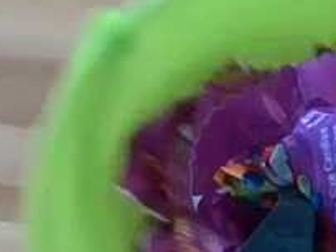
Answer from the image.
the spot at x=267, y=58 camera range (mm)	170
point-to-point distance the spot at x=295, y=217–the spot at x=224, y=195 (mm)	34
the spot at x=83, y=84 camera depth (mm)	151
